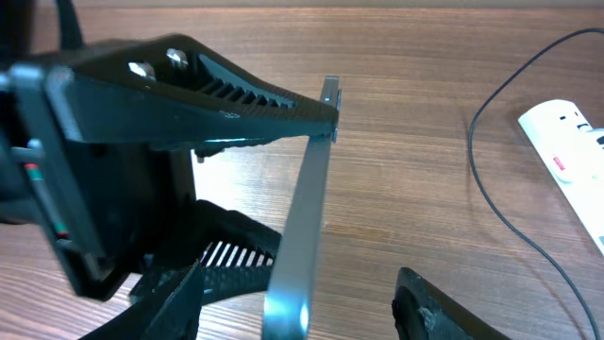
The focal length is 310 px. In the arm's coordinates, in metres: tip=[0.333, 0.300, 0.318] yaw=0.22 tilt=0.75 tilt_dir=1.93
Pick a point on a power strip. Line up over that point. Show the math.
Power strip: at (567, 142)
Going straight down, the gripper lands at: (298, 281)
Gap right in the image ≈ 0.289 m
Gap up in the image ≈ 0.151 m
Image right, in the arm's axes = (cos(yaw), sin(yaw)) = (cos(0.22), sin(0.22)) = (0.976, 0.218)
Image up, in the arm's axes = (-sin(yaw), cos(yaw)) = (-0.218, 0.976)
Move = gap right × image right + gap up × image up = 0.289 × (0.976, 0.218) + 0.151 × (-0.218, 0.976) = (0.249, 0.210) m
New position = tip + move = (0.333, 0.300) + (0.249, 0.210) = (0.582, 0.510) m
Distance to move = √(0.249² + 0.210²) = 0.326 m
Lined up before the move (within 0.02 m)? 0.326 ≥ 0.02, so no
